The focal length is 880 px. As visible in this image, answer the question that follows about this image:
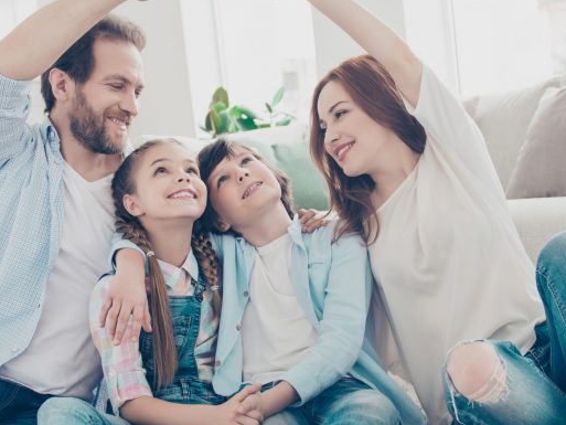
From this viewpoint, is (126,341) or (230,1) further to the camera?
(230,1)

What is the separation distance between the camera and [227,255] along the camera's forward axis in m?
1.58

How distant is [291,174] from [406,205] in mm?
1064

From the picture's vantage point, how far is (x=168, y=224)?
5.05 feet

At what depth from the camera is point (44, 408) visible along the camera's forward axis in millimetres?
1327

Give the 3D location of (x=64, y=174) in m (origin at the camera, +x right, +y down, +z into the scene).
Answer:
(-0.41, -0.07, 1.61)

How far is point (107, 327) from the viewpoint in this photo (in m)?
1.39

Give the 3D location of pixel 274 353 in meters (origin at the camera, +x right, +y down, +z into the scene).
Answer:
(-0.02, 0.24, 1.51)

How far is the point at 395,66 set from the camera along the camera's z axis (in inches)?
55.7

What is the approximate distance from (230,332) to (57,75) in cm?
57

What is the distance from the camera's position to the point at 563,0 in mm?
3589

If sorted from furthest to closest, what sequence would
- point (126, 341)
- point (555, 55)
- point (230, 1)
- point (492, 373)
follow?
1. point (230, 1)
2. point (555, 55)
3. point (126, 341)
4. point (492, 373)

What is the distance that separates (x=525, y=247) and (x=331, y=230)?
0.64 m

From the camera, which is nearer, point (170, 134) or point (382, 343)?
point (382, 343)

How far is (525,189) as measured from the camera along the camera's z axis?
246 cm

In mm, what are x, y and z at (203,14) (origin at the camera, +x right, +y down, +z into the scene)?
(-441, -1086, 4859)

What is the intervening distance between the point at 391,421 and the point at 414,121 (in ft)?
1.68

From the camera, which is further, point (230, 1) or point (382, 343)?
point (230, 1)

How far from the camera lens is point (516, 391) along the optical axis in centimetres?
120

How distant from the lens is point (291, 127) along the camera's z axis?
2.90 meters

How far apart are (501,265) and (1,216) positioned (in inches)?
33.3

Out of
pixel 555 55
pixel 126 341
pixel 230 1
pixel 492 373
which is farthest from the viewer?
pixel 230 1

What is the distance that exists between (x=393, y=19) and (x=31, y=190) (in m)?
2.30
